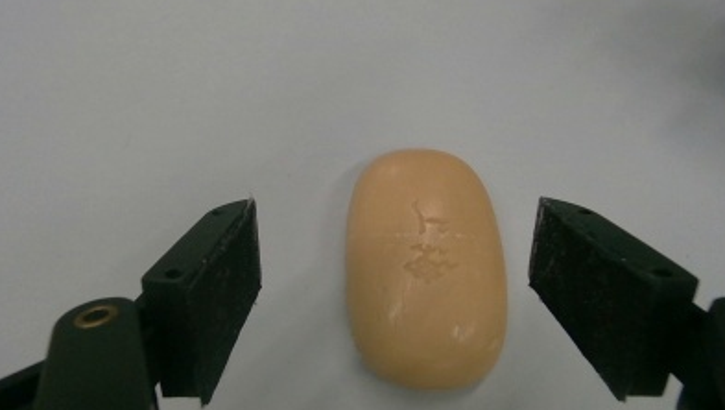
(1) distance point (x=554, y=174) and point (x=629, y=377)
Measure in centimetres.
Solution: 12.9 cm
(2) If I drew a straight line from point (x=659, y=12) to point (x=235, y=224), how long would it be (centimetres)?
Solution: 27.9 cm
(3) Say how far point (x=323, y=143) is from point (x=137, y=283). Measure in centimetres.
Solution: 9.9 cm
